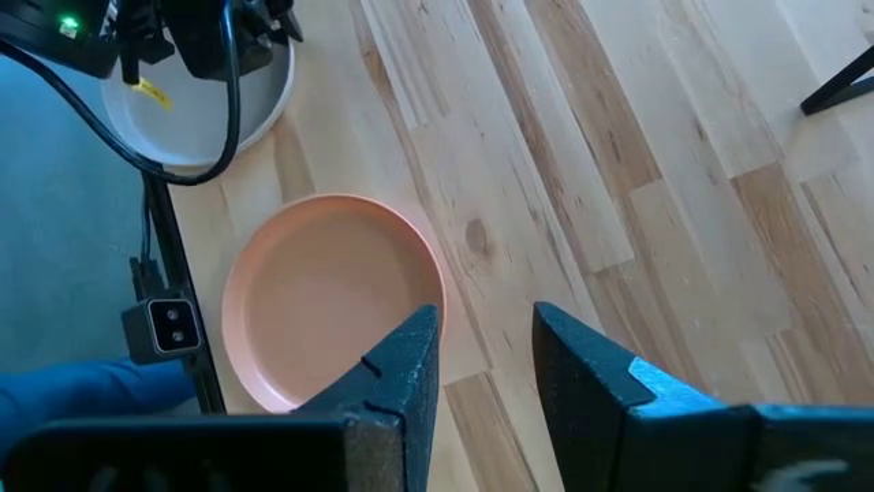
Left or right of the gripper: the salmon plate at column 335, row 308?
left
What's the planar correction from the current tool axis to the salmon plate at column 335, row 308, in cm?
left 10.3; down 12.2
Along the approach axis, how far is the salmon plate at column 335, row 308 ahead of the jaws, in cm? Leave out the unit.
23.3
